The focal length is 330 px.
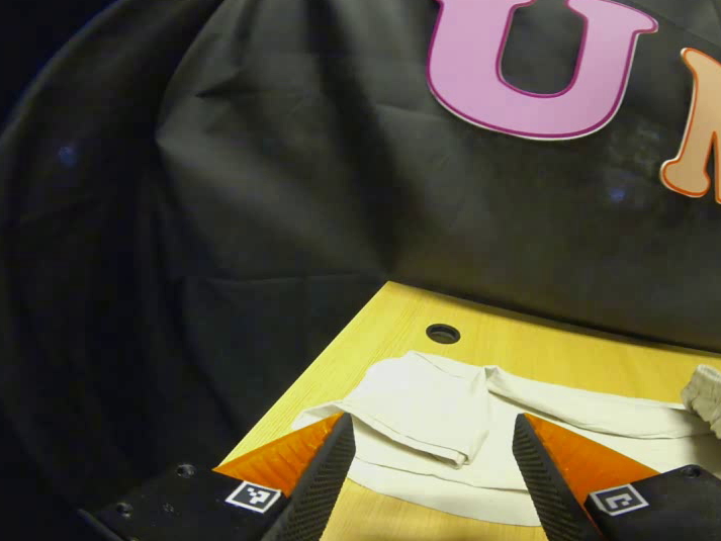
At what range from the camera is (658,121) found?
0.255 meters

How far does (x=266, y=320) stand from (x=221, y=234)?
198 millimetres

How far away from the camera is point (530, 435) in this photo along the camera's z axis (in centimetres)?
10.7

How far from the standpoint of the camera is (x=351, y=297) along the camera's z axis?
2.010ft

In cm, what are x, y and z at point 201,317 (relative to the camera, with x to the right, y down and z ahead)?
(-31.5, 9.5, 57.3)

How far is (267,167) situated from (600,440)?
2.100ft

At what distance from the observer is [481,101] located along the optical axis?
1.202ft

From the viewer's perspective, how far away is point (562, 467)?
0.252ft

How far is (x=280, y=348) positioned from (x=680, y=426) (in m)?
0.708

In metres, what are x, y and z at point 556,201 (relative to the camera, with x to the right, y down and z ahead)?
(0.276, -0.118, 0.394)

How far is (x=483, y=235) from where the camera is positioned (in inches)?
18.72

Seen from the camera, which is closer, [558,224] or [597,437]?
[597,437]

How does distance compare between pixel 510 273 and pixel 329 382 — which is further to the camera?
pixel 510 273

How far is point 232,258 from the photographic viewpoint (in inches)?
21.54

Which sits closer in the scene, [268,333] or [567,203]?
[567,203]

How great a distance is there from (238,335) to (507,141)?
60.0 centimetres

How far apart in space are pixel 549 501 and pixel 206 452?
738 mm

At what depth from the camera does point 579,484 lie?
0.063 meters

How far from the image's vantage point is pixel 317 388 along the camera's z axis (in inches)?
14.58

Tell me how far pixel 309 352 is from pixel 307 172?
38.9 cm

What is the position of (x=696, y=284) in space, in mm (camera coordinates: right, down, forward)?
(563, 21, 327)
